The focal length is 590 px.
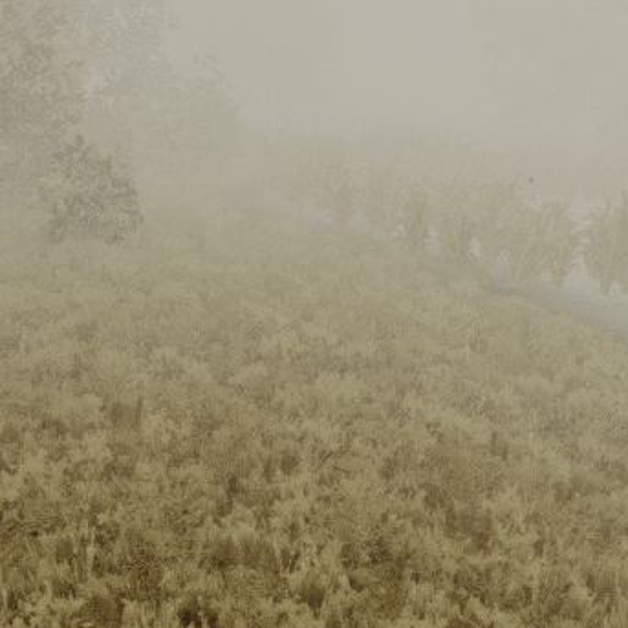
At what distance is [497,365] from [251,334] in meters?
3.46

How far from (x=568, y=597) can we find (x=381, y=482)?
1.69 metres

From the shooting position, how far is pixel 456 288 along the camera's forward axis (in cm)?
1089

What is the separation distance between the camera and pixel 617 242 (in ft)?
40.9

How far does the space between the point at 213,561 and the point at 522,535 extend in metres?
2.58

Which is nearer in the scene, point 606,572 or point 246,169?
point 606,572

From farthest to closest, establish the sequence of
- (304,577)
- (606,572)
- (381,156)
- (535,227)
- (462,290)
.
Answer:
(381,156) → (535,227) → (462,290) → (606,572) → (304,577)

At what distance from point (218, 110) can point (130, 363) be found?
77.0 feet

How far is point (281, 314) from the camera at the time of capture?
862cm

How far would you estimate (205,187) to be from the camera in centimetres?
2019

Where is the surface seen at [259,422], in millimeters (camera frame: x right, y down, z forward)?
(-614, 1148, 6169)

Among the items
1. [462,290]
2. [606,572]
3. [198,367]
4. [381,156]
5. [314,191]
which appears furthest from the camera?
[381,156]

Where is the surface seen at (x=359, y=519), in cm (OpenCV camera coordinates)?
(36, 175, 505)

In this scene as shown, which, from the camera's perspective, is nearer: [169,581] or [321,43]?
[169,581]

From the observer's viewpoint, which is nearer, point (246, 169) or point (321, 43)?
point (246, 169)

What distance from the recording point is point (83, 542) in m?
4.83

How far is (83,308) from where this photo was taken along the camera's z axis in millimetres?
9261

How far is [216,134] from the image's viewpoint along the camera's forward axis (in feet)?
83.4

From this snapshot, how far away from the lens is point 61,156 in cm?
1290

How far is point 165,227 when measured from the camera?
13874mm

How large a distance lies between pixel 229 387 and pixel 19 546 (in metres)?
3.24

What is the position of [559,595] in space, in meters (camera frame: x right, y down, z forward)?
(1.82, 2.13, 4.64)

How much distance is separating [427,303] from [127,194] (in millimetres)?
7166
